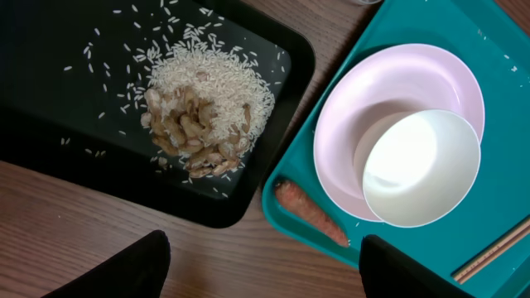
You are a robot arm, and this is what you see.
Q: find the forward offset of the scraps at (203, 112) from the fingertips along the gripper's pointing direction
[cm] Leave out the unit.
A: 15
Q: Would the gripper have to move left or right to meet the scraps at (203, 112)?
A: left
